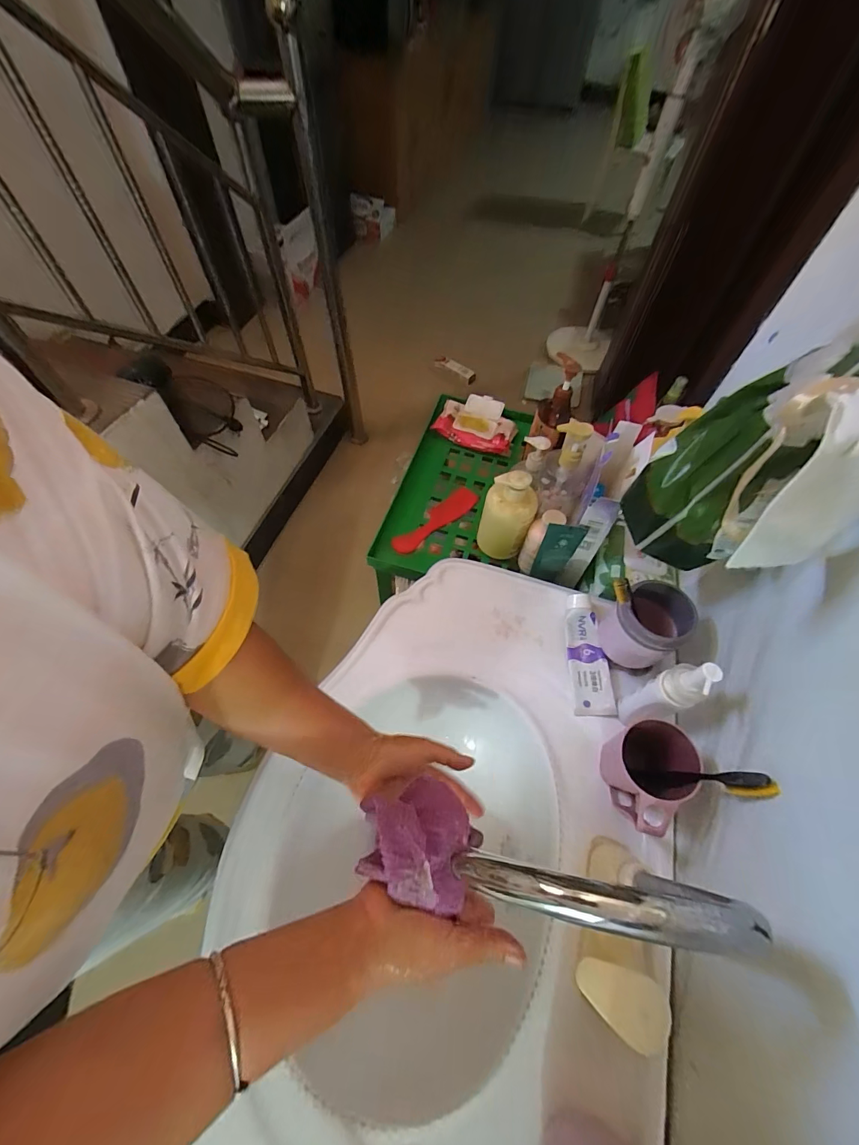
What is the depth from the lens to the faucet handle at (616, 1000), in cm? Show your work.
Edges: (581, 958), (666, 1044)
Real size across the line of sight ~ 10.1 cm
Apparent size = sqrt((666 - 581)**2 + (1044 - 958)**2) = 121 px
Focal length ~ 410 px
Distance from the camera = focal length * real size / apparent size = 410 * 10.1 / 121 = 34.2 cm
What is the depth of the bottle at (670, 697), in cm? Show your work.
Edges: (619, 704), (723, 676)
Real size across the line of sight ~ 12.2 cm
Apparent size = sqrt((723 - 619)**2 + (704 - 676)**2) = 108 px
Distance from the camera = focal length * real size / apparent size = 410 * 12.2 / 108 = 46.3 cm
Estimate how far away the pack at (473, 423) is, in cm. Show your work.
Edges: (430, 426), (516, 426)
Real size across the line of sight ~ 20.1 cm
Apparent size = 516 - 430 = 86 px
Distance from the camera = focal length * real size / apparent size = 410 * 20.1 / 86 = 95.8 cm
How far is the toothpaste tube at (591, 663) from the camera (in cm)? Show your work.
Edges: (577, 594), (596, 717)
Real size across the line of sight ~ 17.5 cm
Apparent size = sqrt((596 - 577)**2 + (717 - 594)**2) = 124 px
Distance from the camera = focal length * real size / apparent size = 410 * 17.5 / 124 = 57.9 cm
